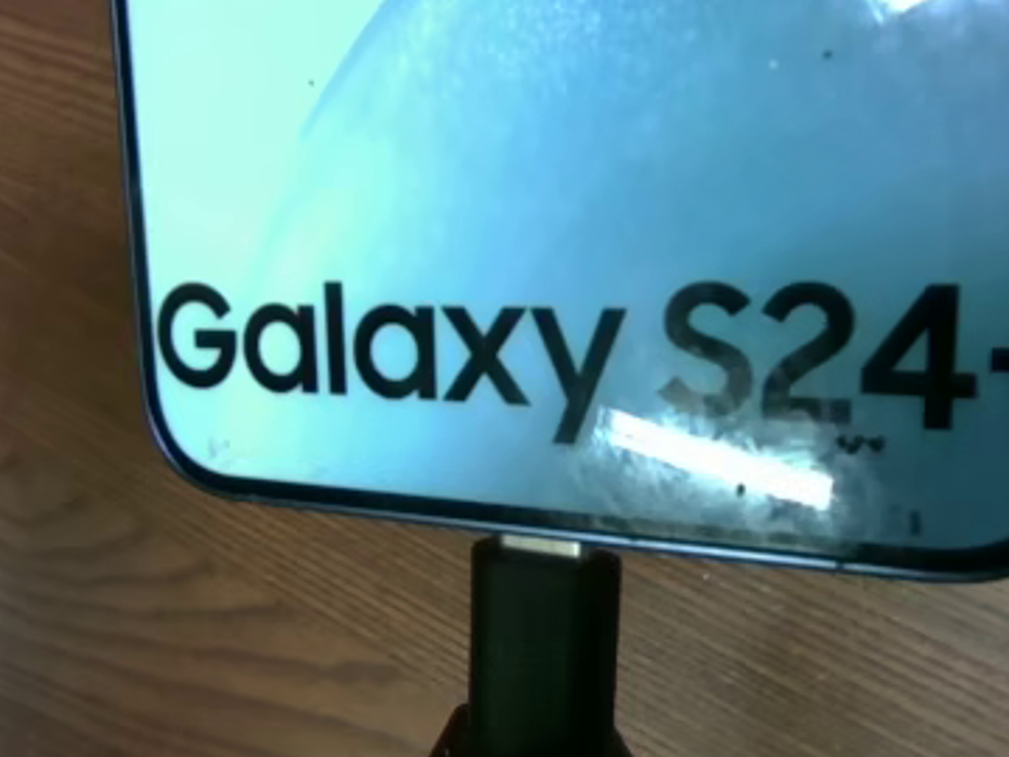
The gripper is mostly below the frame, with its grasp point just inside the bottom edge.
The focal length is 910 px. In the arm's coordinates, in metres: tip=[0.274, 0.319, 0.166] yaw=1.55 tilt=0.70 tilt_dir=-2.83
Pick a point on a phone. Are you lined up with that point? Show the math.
Phone: at (637, 203)
Spot straight below the gripper: (720, 673)
Error right in the picture ≈ 0.016 m (as if seen from straight overhead; perspective puts the point's pixel left of the landing spot)
Error up in the picture ≈ 0.041 m
Picture right, in the arm's axes = (cos(yaw), sin(yaw)) = (cos(1.55), sin(1.55)) = (0.021, 1.000)
Picture up, in the arm's axes = (-sin(yaw), cos(yaw)) = (-1.000, 0.021)
Move = error right * picture right + error up * picture up = 0.016 * (0.021, 1.000) + 0.041 * (-1.000, 0.021) = (-0.041, 0.017) m
Goal = tip + move = (0.274, 0.319) + (-0.041, 0.017) = (0.233, 0.336) m
Distance to move = sqrt((-0.041)^2 + 0.017^2) = 0.044 m
Lined up (within 0.02 m)? 0.044 >= 0.02, so no
